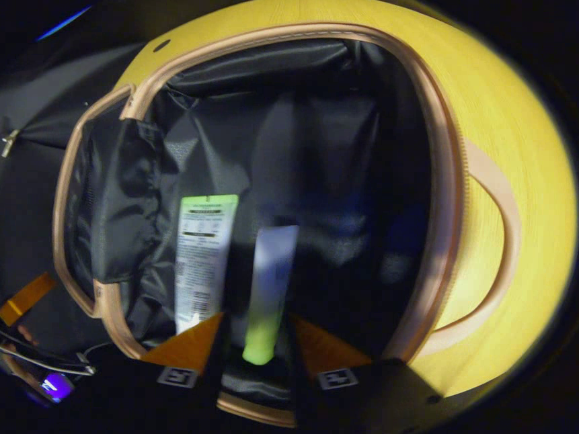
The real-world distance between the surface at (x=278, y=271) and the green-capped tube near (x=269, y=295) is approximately 0.7 inches.
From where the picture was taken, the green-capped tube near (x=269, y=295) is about 4.6 inches away.
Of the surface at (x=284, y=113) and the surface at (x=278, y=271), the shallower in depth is the surface at (x=278, y=271).
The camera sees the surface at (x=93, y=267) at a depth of 4.9 inches.
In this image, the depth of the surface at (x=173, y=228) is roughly 6.9 inches.
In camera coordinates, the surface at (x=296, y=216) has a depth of 5.8 inches.
